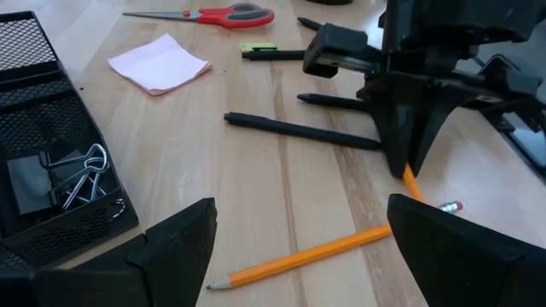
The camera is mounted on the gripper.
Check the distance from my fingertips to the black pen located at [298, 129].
Around 13.7 centimetres
